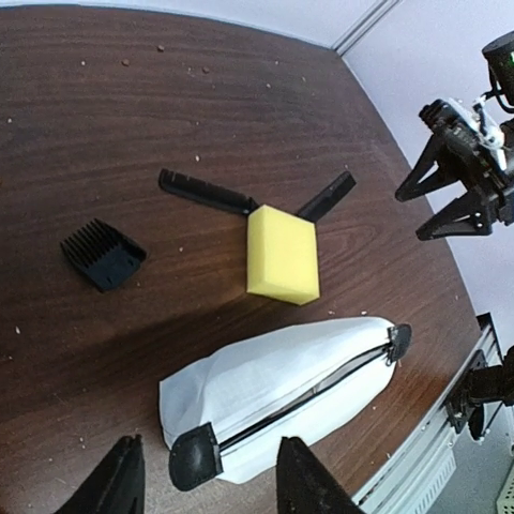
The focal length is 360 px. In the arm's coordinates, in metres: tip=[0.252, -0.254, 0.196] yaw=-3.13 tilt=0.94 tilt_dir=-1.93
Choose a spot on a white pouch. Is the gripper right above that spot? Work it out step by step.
White pouch: pixel (297, 380)
Where the gripper would land: (100, 429)
Offset right in the image ~ 0.106 m
Offset up in the image ~ 0.036 m
Image right, in the arm's axes = (cos(yaw), sin(yaw)) = (cos(-3.13), sin(-3.13)) = (-1.000, -0.012)
Image up, in the arm's axes = (-sin(yaw), cos(yaw)) = (0.012, -1.000)
Move = offset right * image right + offset up * image up = 0.106 * (-1.000, -0.012) + 0.036 * (0.012, -1.000) = (-0.106, -0.037) m
Goal = tip + move = (0.252, -0.254) + (-0.106, -0.037) = (0.146, -0.291) m
Distance to move = sqrt((-0.106)**2 + (-0.037)**2) = 0.112 m
Lined up (within 0.02 m)? 0.112 >= 0.02, so no
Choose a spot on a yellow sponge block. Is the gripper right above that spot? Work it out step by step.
Yellow sponge block: pixel (282, 240)
Where the gripper would land: (100, 429)
Offset right in the image ~ 0.152 m
Offset up in the image ~ 0.181 m
Image right, in the arm's axes = (cos(yaw), sin(yaw)) = (cos(-3.13), sin(-3.13)) = (-1.000, -0.012)
Image up, in the arm's axes = (-sin(yaw), cos(yaw)) = (0.012, -1.000)
Move = offset right * image right + offset up * image up = 0.152 * (-1.000, -0.012) + 0.181 * (0.012, -1.000) = (-0.150, -0.183) m
Goal = tip + move = (0.252, -0.254) + (-0.150, -0.183) = (0.102, -0.437) m
Distance to move = sqrt((-0.150)**2 + (-0.183)**2) = 0.237 m
Lined up (within 0.02 m)? 0.237 >= 0.02, so no
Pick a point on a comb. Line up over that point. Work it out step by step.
Comb: pixel (99, 251)
Where the gripper would land: (100, 429)
Offset right in the image ~ -0.016 m
Offset up in the image ~ 0.141 m
Image right, in the arm's axes = (cos(yaw), sin(yaw)) = (cos(-3.13), sin(-3.13)) = (-1.000, -0.012)
Image up, in the arm's axes = (-sin(yaw), cos(yaw)) = (0.012, -1.000)
Move = offset right * image right + offset up * image up = -0.016 * (-1.000, -0.012) + 0.141 * (0.012, -1.000) = (0.018, -0.141) m
Goal = tip + move = (0.252, -0.254) + (0.018, -0.141) = (0.270, -0.395) m
Distance to move = sqrt(0.018**2 + (-0.141)**2) = 0.142 m
Lined up before the move (within 0.02 m)? 0.142 >= 0.02, so no
